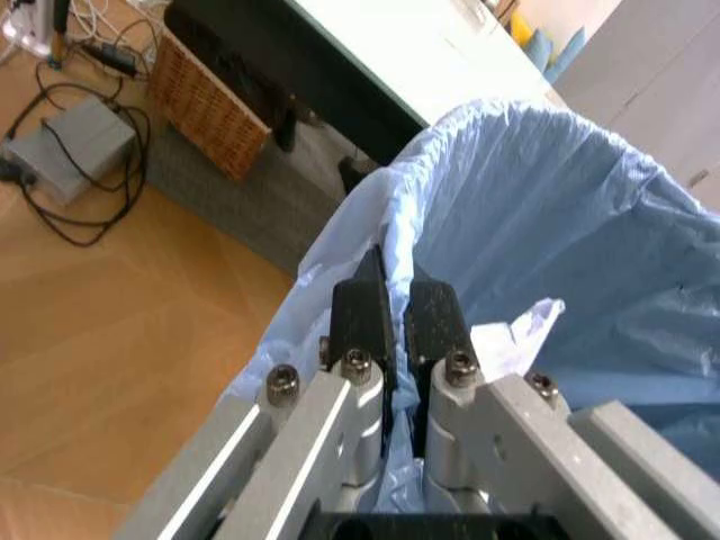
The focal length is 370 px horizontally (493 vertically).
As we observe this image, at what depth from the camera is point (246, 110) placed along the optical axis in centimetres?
93.9

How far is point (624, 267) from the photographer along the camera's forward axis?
199 mm

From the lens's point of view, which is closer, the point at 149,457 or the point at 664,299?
the point at 664,299

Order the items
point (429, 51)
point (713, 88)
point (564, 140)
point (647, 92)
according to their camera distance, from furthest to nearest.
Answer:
point (647, 92) > point (713, 88) > point (429, 51) > point (564, 140)

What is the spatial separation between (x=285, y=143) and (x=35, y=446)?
0.917m

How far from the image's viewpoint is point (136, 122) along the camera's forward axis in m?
1.057

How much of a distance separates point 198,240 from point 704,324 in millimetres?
1053

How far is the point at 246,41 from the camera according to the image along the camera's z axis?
231 mm

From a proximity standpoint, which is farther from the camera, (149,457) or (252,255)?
(252,255)

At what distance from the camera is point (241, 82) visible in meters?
0.942

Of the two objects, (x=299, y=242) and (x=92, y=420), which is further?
(x=299, y=242)

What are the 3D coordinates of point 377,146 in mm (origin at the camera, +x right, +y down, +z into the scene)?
(16, -68, 268)

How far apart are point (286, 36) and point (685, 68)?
169.6 centimetres

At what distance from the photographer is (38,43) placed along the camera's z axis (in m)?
0.961

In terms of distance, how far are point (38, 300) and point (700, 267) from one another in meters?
0.999

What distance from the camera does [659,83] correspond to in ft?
4.472

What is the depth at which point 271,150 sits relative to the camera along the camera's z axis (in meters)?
1.228

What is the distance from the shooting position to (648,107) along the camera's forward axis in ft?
4.492

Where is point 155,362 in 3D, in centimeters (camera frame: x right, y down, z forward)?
(-45.6, 16.0, 82.3)

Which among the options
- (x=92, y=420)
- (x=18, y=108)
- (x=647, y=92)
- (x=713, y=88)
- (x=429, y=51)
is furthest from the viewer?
(x=647, y=92)

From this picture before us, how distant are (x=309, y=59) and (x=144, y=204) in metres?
0.921

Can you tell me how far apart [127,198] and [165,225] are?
10.3 cm

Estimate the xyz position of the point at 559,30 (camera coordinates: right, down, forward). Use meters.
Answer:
(1.338, -1.171, 2.370)
